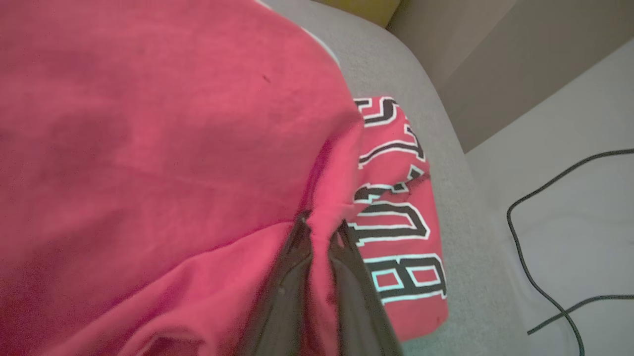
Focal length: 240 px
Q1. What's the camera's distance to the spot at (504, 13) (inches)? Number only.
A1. 10.4

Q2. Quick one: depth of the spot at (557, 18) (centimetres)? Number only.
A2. 27.4

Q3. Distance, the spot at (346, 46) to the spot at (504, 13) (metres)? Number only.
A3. 0.186

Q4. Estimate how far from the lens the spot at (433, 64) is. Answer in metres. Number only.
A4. 0.358

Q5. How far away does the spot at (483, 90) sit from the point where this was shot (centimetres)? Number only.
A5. 38.2

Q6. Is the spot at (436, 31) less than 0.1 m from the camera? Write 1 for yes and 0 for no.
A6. 0

